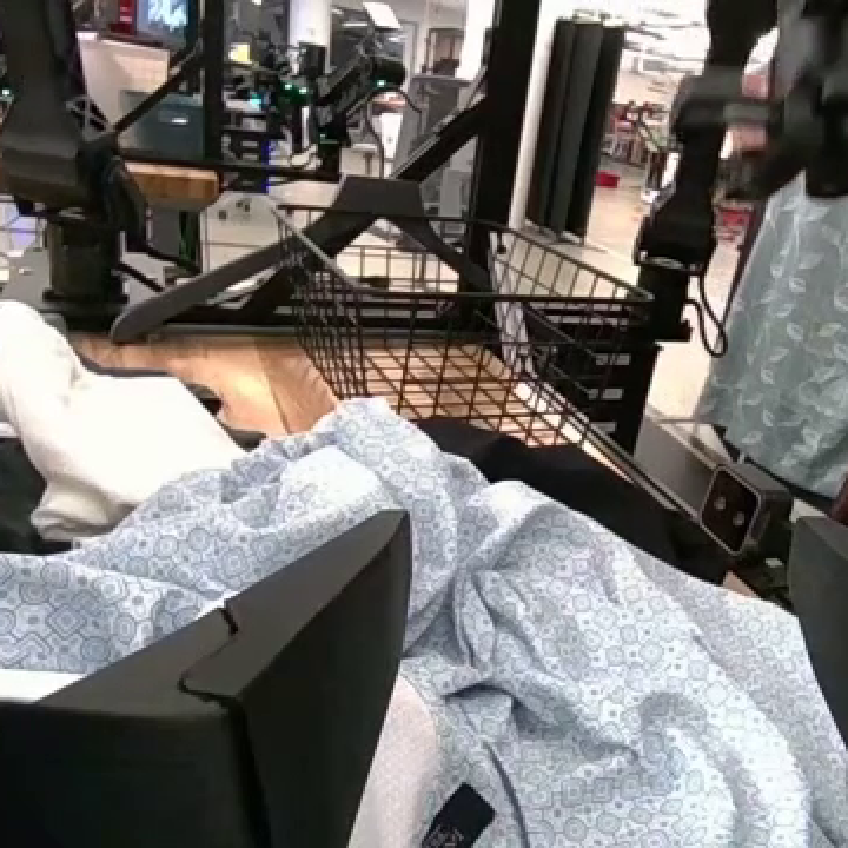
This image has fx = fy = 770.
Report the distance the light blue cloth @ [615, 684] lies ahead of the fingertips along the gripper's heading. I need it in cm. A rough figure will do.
14 cm

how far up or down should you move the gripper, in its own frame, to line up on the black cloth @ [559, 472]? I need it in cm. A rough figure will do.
down 14 cm

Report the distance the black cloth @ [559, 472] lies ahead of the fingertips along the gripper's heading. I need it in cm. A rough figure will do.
36 cm

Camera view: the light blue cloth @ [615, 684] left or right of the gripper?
right

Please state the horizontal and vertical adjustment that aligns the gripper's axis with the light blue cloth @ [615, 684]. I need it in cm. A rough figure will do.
right 2 cm, down 13 cm

